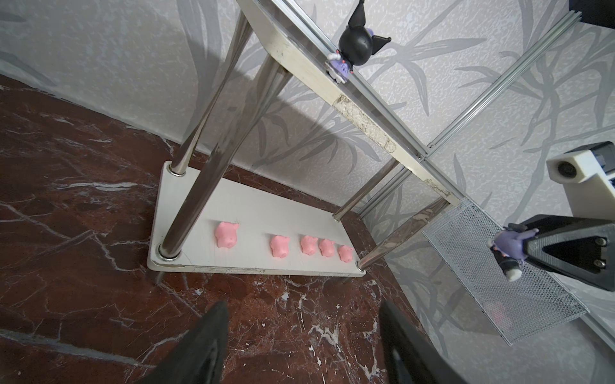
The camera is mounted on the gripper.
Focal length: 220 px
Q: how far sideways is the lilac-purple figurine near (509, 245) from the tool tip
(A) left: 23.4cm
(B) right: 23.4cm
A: B
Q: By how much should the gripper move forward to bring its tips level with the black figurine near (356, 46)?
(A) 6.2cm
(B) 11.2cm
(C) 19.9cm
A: C
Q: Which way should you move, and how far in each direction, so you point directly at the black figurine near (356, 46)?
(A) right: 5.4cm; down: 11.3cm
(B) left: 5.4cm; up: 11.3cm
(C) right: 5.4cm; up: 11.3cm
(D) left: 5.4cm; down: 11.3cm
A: C
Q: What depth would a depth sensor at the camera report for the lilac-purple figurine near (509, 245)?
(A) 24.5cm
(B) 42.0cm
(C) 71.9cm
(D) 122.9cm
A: A
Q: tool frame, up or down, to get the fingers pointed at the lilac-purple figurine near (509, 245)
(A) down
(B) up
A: A
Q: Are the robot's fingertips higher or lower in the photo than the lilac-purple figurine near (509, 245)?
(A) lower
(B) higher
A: A
